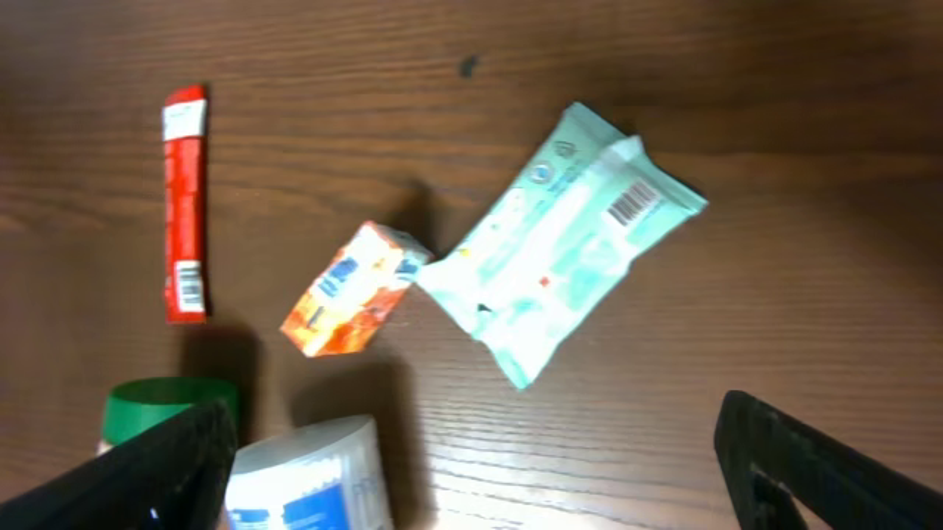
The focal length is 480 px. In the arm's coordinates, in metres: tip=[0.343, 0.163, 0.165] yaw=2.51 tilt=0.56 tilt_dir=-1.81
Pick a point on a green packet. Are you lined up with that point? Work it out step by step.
Green packet: pixel (591, 205)
Spot straight below the gripper: (538, 355)
Gap right in the image ≈ 0.028 m
Gap up in the image ≈ 0.076 m
Image right, in the arm's axes = (cos(yaw), sin(yaw)) = (cos(2.51), sin(2.51)) = (-0.807, 0.590)
Image up, in the arm's axes = (-sin(yaw), cos(yaw)) = (-0.590, -0.807)
Move = gap right * image right + gap up * image up = 0.028 * (-0.807, 0.590) + 0.076 * (-0.590, -0.807) = (-0.067, -0.045) m
Goal = tip + move = (0.343, 0.163) + (-0.067, -0.045) = (0.276, 0.118) m
Distance to move = sqrt((-0.067)^2 + (-0.045)^2) = 0.081 m
Lined up (within 0.02 m)? 0.081 >= 0.02, so no
